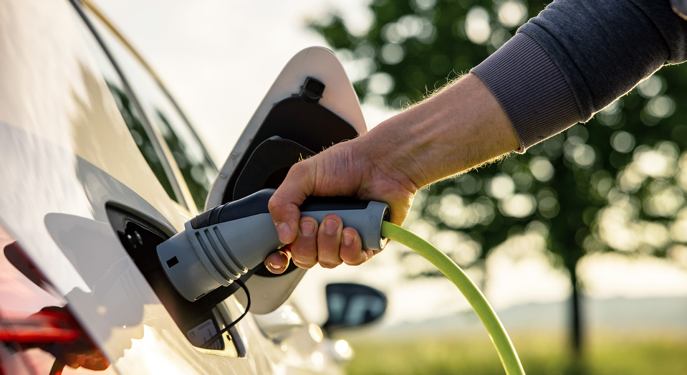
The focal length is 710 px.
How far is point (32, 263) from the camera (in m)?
0.378
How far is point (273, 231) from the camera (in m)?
0.561
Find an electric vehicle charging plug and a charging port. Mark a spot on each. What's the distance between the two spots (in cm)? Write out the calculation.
Electric vehicle charging plug: pixel (250, 238), depth: about 54.8 cm
Charging port: pixel (175, 304), depth: about 53.0 cm
Difference across the image: about 7.2 cm
Depth difference = 54.8 - 53.0 = 1.8 cm
Distance = sqrt(difference across the image^2 + depth difference^2) = sqrt(7.2^2 + 1.8^2) = 7.4 cm
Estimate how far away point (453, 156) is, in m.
0.663
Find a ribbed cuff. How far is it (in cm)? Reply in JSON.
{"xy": [529, 90], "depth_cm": 64.1}
